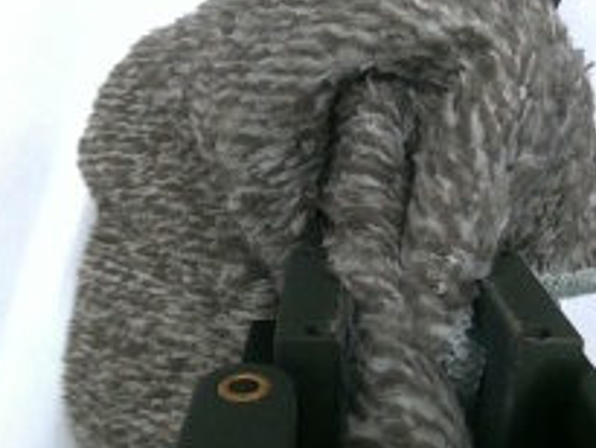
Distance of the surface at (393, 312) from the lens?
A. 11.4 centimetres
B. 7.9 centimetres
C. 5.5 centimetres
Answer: B
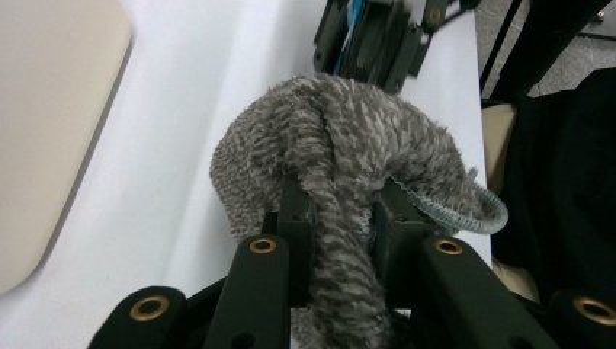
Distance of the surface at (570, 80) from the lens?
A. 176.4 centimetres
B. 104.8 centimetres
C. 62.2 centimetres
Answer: B
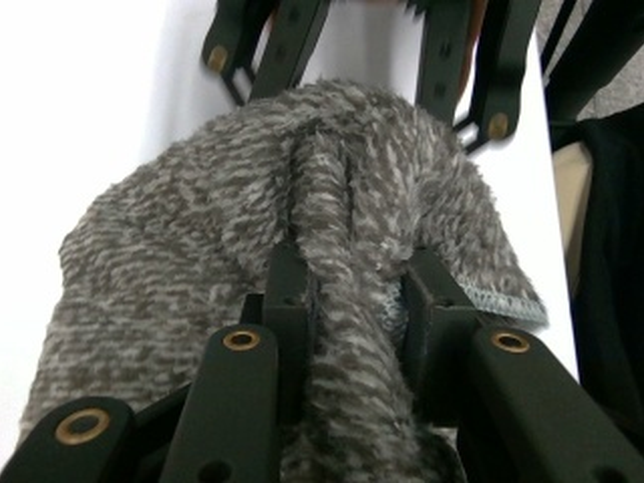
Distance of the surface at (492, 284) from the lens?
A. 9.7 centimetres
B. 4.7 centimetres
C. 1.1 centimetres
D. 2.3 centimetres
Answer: A
